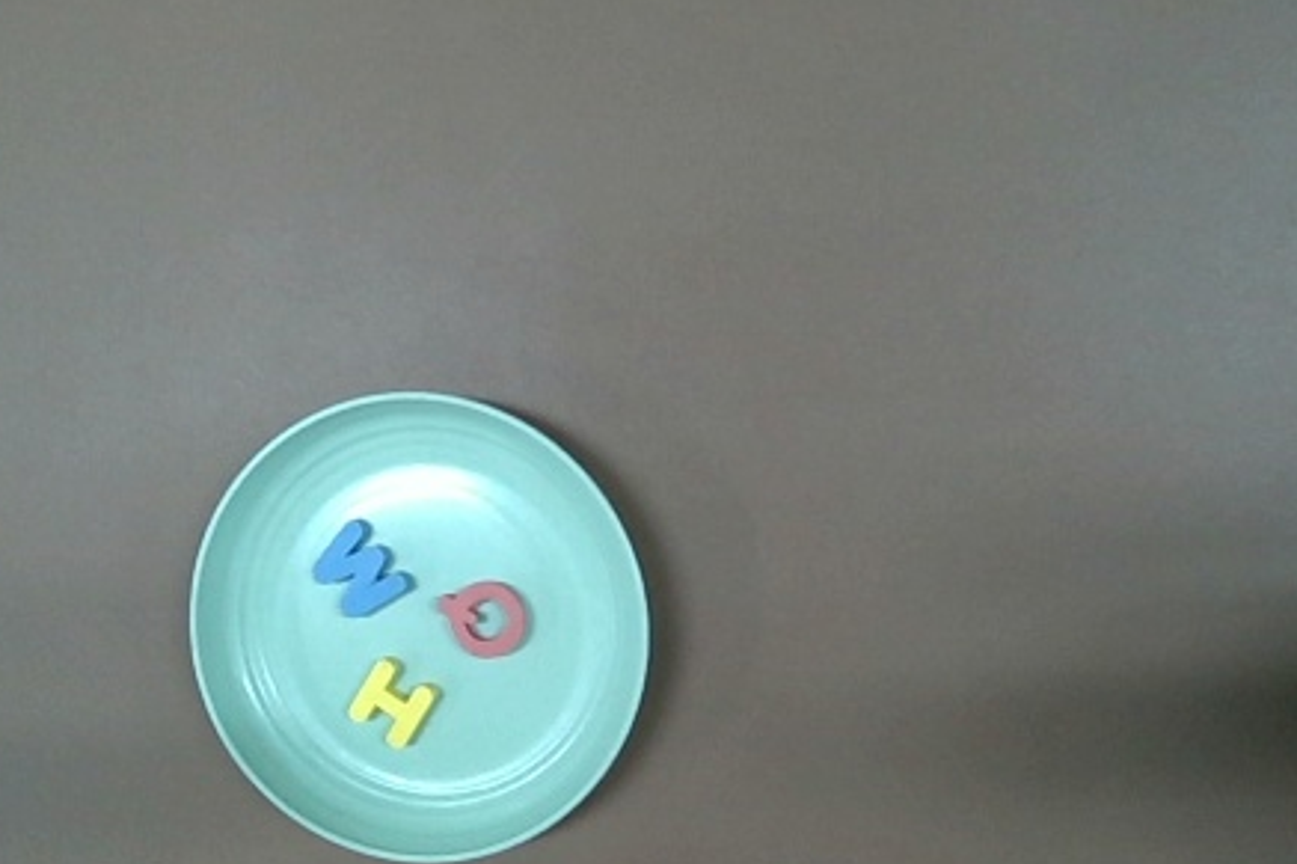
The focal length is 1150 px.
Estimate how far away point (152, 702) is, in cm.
53.4
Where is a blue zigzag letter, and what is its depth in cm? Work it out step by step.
Position in the image: (351, 559)
Endpoints: (333, 541), (384, 606)
Apparent size = √((384 − 333)² + (606 − 541)²) = 83 px
True size ≈ 3.6 cm
Distance from the camera = focal length × true size ÷ apparent size = 1150 × 3.6 ÷ 83 = 49.9 cm
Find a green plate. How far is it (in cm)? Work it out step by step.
Position in the image: (470, 500)
Endpoints: (419, 396), (419, 859)
Apparent size = 859 − 396 = 463 px
True size ≈ 19.9 cm
Distance from the camera = focal length × true size ÷ apparent size = 1150 × 19.9 ÷ 463 = 49.4 cm
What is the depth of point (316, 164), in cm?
50.4
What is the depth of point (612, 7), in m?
0.480
